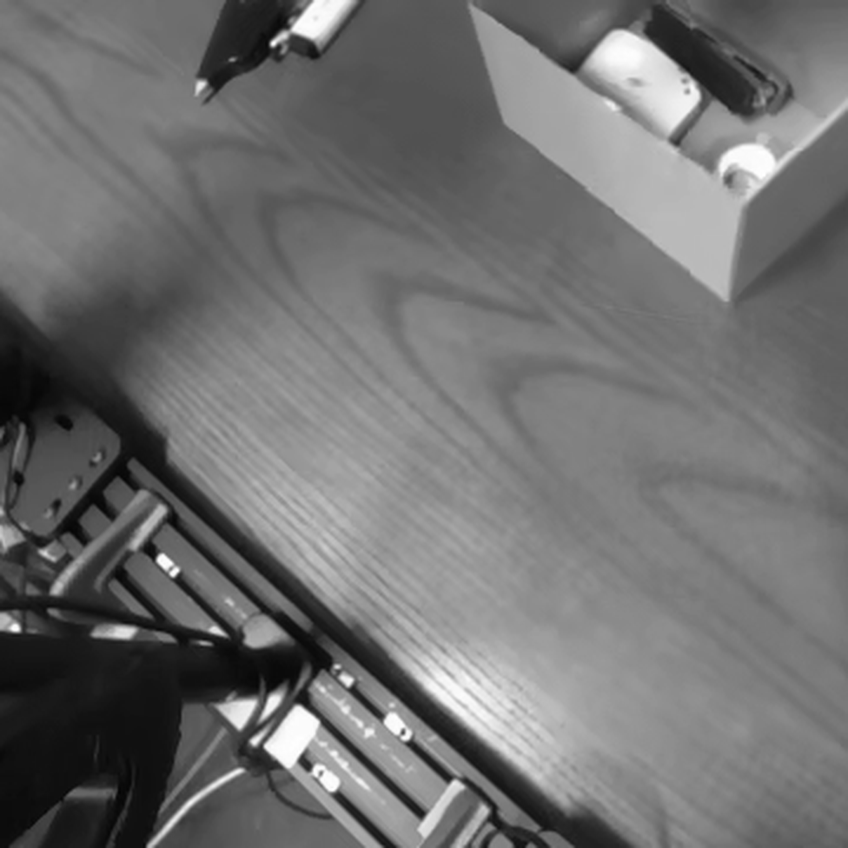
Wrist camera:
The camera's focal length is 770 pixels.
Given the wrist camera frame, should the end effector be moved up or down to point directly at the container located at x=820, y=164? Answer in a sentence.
That's a move up.
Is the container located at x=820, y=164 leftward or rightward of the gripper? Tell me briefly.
Right, I think.
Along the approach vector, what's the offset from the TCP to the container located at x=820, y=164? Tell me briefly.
Around 311 millimetres to go.
